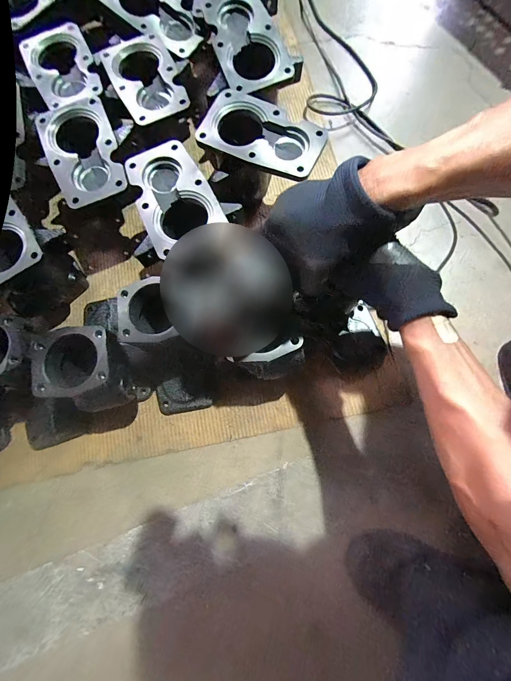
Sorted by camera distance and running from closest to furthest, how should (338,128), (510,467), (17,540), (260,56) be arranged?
(510,467)
(17,540)
(260,56)
(338,128)

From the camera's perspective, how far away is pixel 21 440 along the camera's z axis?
475mm

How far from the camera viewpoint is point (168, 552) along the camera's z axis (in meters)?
0.44

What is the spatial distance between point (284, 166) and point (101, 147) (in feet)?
0.96

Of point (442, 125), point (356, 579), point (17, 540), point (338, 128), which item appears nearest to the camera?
point (356, 579)

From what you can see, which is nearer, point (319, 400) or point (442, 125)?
point (319, 400)

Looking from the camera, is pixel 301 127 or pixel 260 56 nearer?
pixel 301 127

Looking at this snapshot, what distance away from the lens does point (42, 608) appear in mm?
422

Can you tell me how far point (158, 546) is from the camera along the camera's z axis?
439mm

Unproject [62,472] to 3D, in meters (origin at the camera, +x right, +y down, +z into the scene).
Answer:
(-0.308, 0.210, 0.462)

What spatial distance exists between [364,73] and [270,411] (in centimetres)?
73.1

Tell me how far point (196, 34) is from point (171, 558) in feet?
2.91

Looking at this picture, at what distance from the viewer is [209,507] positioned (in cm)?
44.9

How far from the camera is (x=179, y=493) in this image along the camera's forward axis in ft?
1.49

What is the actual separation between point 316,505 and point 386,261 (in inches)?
14.60

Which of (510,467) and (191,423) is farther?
(191,423)

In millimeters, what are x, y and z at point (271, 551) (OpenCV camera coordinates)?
(23, 315, 432)

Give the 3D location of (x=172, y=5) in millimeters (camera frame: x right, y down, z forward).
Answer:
(-153, -615, 531)

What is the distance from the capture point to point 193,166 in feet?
1.43

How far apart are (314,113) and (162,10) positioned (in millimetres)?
329

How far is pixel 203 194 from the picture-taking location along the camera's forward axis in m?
0.42

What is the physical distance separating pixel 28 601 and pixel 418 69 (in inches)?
47.34

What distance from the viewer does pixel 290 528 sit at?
0.44 meters
